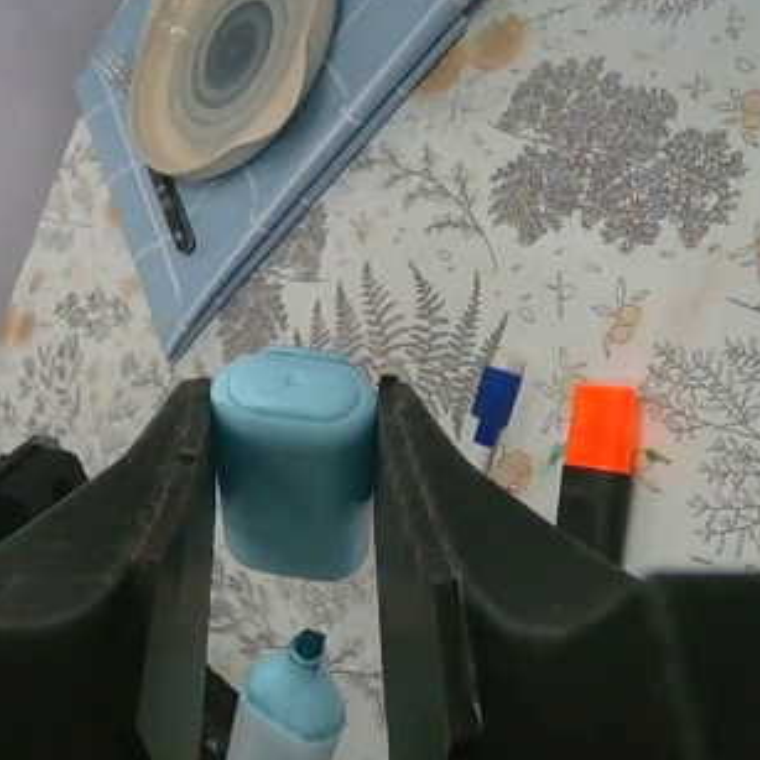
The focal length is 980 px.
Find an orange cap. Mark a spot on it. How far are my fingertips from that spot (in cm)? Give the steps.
Where the fingertips would meet: at (301, 403), depth ≈ 14.9 cm
Orange cap: at (602, 434), depth ≈ 36.6 cm
Ahead = object depth - fingertip depth = 36.6 - 14.9 = 21.7 cm
Right of the fingertips ≈ 11.1 cm
Down from the fingertips ≈ 4.0 cm
Distance = sqrt(ahead^2 + right^2 + down^2) = sqrt(21.7^2 + 11.1^2 + 4.0^2) = 24.7 cm
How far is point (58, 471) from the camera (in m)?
0.257
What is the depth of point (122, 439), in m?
0.615
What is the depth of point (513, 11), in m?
0.482
